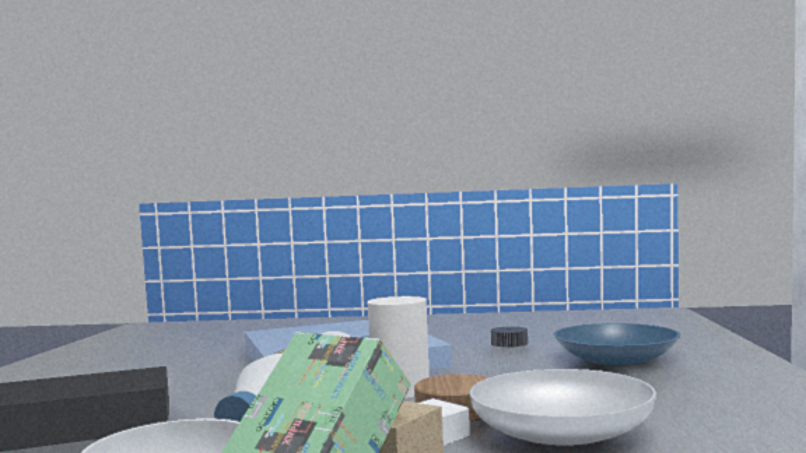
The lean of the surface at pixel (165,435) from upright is 7°.
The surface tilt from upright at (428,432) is 0°.
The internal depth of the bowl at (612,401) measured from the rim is 2.7 cm.
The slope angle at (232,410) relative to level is 90°.
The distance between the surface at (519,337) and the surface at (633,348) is 16.5 cm.
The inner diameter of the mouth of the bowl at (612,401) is 12.1 cm.
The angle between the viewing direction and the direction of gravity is 88°.
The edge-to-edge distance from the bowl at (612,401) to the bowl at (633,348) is 11.8 cm.
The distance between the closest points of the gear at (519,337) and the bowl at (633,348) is 5.7 cm.
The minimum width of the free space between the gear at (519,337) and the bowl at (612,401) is 23.9 cm.
